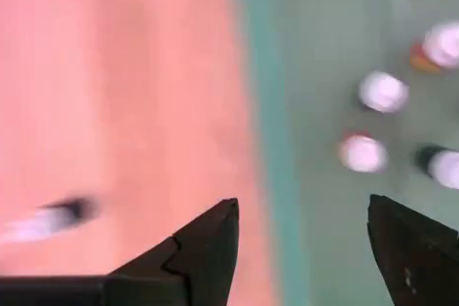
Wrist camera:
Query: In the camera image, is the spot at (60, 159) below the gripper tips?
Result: no
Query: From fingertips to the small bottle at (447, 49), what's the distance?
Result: 0.10 m
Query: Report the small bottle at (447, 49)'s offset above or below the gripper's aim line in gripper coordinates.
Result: up by 0.05 m
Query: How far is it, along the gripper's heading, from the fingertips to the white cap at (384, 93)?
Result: 0.05 m
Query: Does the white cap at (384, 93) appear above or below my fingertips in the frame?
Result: above
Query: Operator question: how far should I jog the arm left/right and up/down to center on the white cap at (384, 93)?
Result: right by 0.04 m and up by 0.03 m
